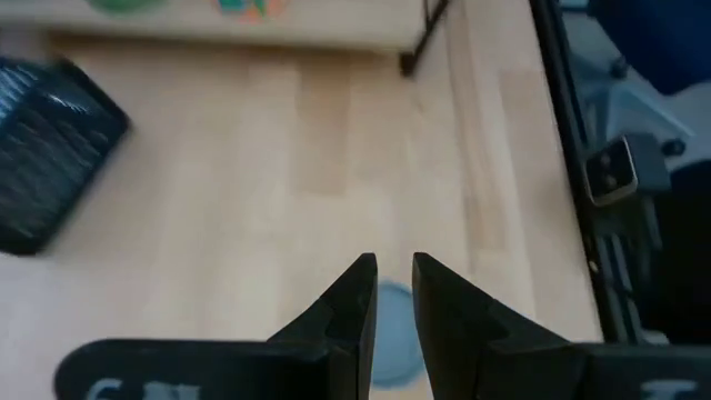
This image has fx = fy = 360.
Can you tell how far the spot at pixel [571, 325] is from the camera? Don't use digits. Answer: Twenty-six centimetres.
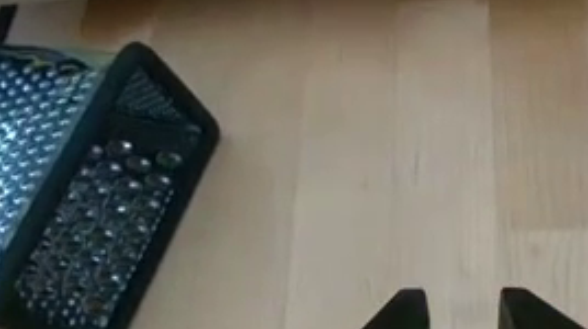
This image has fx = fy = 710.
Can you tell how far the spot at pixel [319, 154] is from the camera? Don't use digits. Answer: Thirty-five centimetres.
